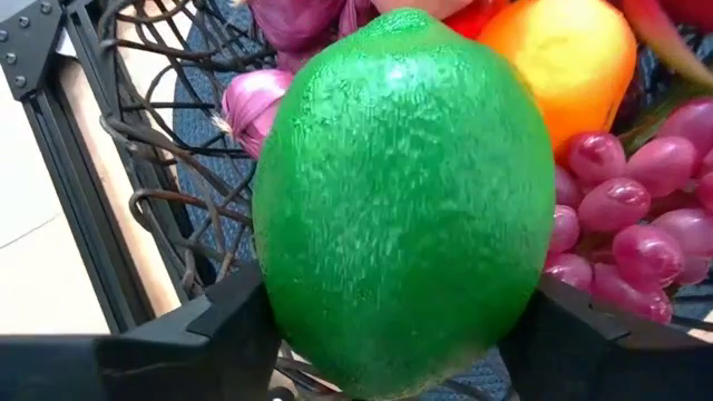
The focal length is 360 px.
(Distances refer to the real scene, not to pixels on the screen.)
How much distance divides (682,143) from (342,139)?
0.13 metres

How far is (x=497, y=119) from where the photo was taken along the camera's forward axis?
0.06 meters

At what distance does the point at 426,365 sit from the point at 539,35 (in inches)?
5.21

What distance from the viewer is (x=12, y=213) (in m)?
0.29

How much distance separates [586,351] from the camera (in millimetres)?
63

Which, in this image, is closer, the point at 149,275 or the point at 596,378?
the point at 596,378

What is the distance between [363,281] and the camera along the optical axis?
0.07 m

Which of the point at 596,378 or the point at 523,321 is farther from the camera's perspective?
the point at 523,321

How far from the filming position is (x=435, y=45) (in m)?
0.07

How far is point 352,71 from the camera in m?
0.06

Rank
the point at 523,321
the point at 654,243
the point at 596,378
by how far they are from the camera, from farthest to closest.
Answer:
the point at 654,243, the point at 523,321, the point at 596,378

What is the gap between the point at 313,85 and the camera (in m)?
0.07

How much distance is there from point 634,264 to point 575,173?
39mm

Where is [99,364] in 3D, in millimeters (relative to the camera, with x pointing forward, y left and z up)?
(35, 26, -16)

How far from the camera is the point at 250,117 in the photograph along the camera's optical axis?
186 mm

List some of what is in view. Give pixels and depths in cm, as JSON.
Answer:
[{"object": "pink radish", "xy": [251, 101], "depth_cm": 18.5}, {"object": "round green fruit", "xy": [407, 201], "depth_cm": 6.3}]

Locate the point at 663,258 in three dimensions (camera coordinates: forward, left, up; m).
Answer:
(0.119, -0.102, -0.019)

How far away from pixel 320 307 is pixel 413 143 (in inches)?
1.45
